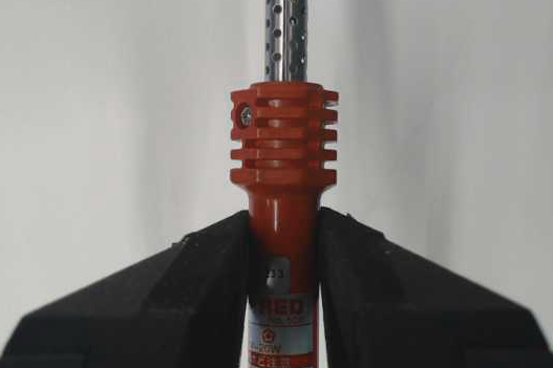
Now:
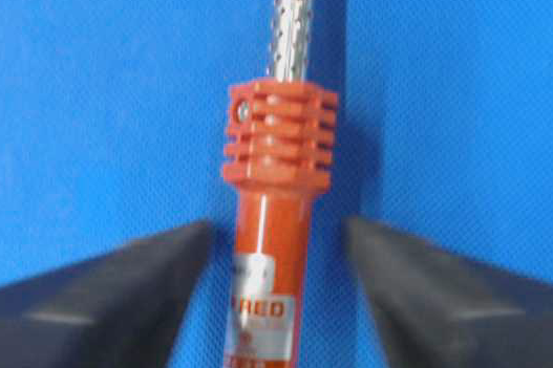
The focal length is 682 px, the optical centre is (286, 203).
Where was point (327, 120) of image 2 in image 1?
moved
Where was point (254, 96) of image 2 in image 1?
moved
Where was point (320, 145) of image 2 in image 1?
moved
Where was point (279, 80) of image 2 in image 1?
moved
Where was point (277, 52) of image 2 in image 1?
moved
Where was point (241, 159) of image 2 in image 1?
moved
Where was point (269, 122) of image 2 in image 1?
moved
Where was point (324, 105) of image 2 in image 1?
moved
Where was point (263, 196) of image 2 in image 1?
moved
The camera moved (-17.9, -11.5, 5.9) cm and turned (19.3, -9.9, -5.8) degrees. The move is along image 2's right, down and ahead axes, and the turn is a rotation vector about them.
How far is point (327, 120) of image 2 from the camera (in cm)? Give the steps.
Match in image 1: it moved, so can't triangulate
Estimated depth ≈ 15.3 cm
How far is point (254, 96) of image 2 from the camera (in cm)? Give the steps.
Match in image 1: it moved, so can't triangulate
Estimated depth ≈ 15.0 cm
